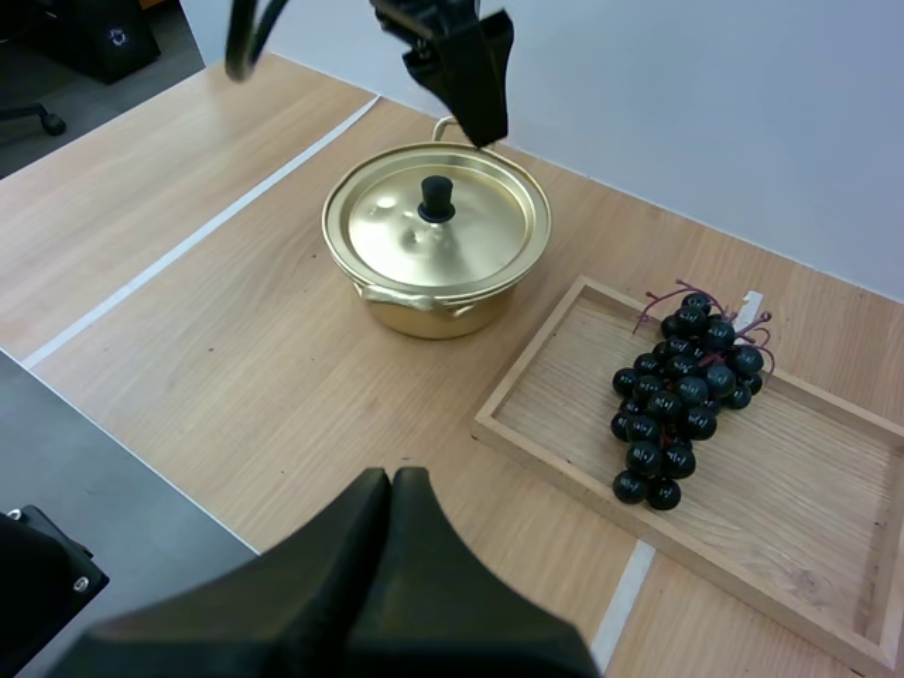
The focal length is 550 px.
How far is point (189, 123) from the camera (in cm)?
59.7
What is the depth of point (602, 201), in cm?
53.3
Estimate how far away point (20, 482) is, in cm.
113.8
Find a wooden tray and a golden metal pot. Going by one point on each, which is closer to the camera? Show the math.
Wooden tray: at (788, 514), depth: about 34.6 cm
Golden metal pot: at (434, 262), depth: about 38.1 cm
Compare the depths: 34.6 < 38.1
Closer to the camera: wooden tray
